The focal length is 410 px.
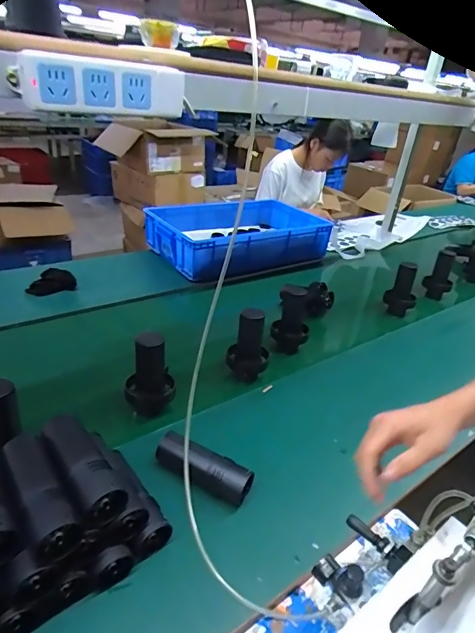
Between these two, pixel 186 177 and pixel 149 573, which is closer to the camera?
pixel 149 573

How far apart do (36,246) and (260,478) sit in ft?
7.169

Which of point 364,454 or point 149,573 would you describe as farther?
point 149,573

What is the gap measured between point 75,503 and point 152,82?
1.601 feet

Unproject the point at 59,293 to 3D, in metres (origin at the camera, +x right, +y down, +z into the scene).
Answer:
(-0.520, -0.067, 1.192)

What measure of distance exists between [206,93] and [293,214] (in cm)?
131.6

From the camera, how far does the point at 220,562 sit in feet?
1.887

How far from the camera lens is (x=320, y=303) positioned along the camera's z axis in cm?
120.0

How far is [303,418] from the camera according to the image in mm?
848

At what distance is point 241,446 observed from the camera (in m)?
0.761

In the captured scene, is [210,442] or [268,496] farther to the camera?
[210,442]

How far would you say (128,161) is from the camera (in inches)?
94.70

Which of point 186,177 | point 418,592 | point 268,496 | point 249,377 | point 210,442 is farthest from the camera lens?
point 186,177

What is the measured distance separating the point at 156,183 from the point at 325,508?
223.3 cm

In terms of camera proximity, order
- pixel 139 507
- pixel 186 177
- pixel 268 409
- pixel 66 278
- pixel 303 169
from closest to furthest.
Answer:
pixel 139 507 → pixel 268 409 → pixel 66 278 → pixel 303 169 → pixel 186 177

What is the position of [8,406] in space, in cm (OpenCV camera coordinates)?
(-34.2, 13.5, 61.2)

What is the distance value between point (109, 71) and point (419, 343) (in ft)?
3.224

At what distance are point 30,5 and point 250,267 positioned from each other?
111.6cm

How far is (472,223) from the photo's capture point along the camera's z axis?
7.855 ft

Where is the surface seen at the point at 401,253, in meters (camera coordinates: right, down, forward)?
(0.779, -0.299, 1.938)

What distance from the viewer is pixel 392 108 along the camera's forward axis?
1.627 m

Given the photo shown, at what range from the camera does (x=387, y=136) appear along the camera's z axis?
171.8 centimetres

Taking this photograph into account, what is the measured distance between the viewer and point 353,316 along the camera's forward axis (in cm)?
203.2
